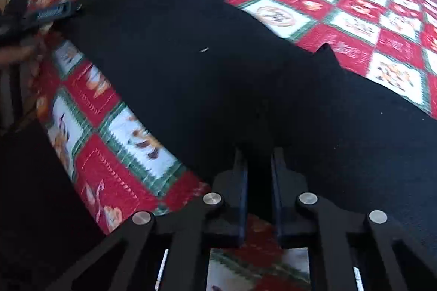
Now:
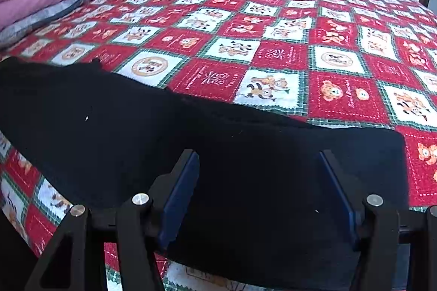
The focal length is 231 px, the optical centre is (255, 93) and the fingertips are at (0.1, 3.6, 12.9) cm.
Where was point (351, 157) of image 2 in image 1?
out of view
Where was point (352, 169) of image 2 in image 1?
out of view
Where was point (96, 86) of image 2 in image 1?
[220, 18]
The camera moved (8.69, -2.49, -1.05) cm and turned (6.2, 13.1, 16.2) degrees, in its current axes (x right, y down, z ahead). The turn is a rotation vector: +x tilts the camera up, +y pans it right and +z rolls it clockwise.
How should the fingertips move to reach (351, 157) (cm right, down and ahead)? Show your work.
Match in image 1: out of view, so can't triangulate
Estimated depth ≈ 17.1 cm
Right of the camera ≈ 7.8 cm
Down from the camera ≈ 5.2 cm
From the fingertips = (right, down, depth) - fingertips = (7.8, 5.2, 17.1) - (0.1, 3.6, 12.9) = (7.7, 1.6, 4.2) cm
Would the fingertips close on that exact spot? no
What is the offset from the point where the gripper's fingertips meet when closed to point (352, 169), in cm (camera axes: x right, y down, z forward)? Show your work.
Match in image 1: out of view, so can't triangulate
Estimated depth ≈ 16.1 cm
Right of the camera ≈ 7.5 cm
Down from the camera ≈ 5.9 cm
From the fingertips = (right, down, depth) - fingertips = (7.5, 5.9, 16.1) - (0.1, 3.6, 12.9) = (7.4, 2.3, 3.2) cm
Would the fingertips close on that exact spot? no
